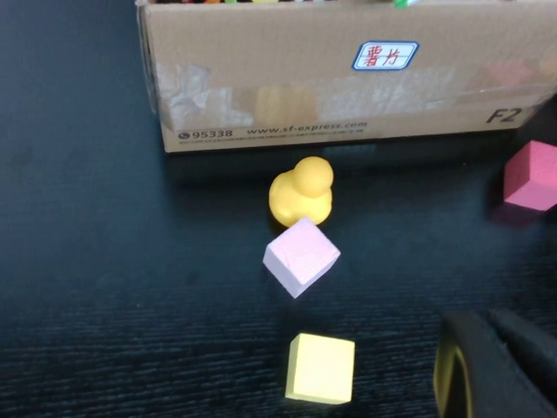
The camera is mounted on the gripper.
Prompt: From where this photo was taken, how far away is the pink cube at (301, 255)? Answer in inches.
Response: Maybe 14.0 in.

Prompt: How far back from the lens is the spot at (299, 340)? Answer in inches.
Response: Somewhere near 13.1 in.

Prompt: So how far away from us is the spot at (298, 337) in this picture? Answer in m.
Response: I'd estimate 0.335 m.

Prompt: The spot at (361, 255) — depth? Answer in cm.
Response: 40.1 cm, roughly.

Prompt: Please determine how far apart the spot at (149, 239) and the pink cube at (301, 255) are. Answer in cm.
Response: I get 11.4 cm.

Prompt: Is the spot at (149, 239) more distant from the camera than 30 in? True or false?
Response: False

